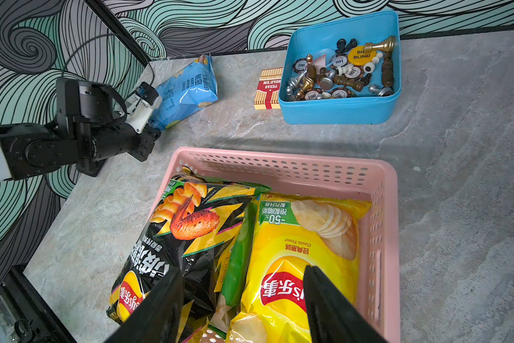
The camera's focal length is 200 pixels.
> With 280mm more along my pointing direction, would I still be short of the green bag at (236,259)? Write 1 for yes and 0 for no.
0
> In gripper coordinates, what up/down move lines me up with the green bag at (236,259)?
down by 137mm
